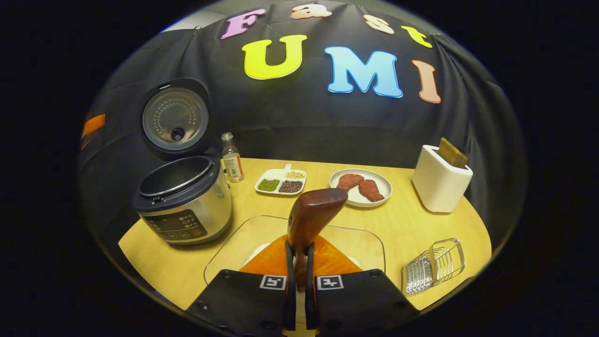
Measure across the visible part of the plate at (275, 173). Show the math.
True size ≈ 16.2 cm
Edges: (260, 177), (305, 181)
Size in pixels = √((305 − 260)² + (181 − 177)²) = 45 px
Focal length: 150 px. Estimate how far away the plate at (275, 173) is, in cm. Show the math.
Depth = focal length × true size / size in pixels = 150 × 16.2 / 45 = 54.0 cm
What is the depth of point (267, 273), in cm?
7.2
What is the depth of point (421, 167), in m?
0.393
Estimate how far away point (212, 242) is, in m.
0.260
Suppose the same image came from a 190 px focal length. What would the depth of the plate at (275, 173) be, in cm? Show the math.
Depth = focal length × true size / size in pixels = 190 × 16.2 / 45 = 68.4 cm
